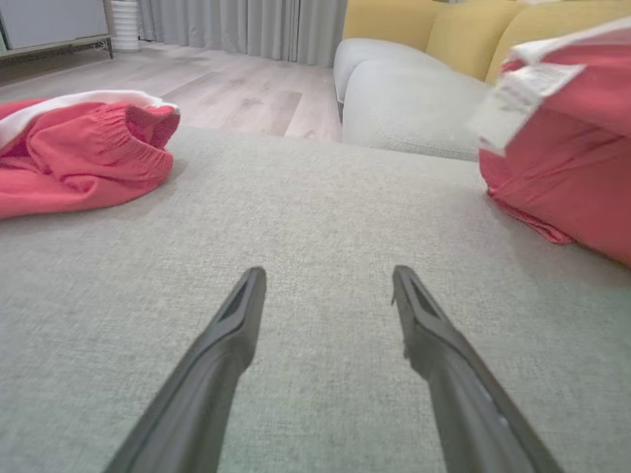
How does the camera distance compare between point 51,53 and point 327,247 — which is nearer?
point 327,247

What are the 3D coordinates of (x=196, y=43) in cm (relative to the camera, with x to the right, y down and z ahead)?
(-117.6, -191.9, 328.7)

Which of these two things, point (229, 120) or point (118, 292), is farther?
point (229, 120)

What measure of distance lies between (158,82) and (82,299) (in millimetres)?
2262

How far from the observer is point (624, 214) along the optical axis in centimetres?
20.3

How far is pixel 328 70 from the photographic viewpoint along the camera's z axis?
3092 millimetres

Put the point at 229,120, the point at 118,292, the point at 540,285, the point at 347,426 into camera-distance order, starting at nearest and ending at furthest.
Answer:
1. the point at 347,426
2. the point at 118,292
3. the point at 540,285
4. the point at 229,120

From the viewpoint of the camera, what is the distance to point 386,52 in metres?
1.64

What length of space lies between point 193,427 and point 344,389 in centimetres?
9.5

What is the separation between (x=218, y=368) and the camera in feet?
0.24

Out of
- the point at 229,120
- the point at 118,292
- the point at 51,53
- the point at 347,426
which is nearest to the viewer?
the point at 347,426

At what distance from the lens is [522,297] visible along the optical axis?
19.3 cm

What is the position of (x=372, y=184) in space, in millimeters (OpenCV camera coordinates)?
(53, -48, 297)

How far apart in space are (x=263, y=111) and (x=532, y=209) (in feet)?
5.65

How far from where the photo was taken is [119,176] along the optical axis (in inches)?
9.10

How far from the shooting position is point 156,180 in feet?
0.83

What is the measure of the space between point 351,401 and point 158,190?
211 mm

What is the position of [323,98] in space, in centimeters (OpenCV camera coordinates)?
(5.9, -93.1, 220.8)

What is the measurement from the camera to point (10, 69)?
6.313 feet

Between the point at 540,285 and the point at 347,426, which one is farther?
the point at 540,285

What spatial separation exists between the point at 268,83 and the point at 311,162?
7.572 feet

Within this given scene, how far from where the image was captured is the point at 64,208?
0.21m

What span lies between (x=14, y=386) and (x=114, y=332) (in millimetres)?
42
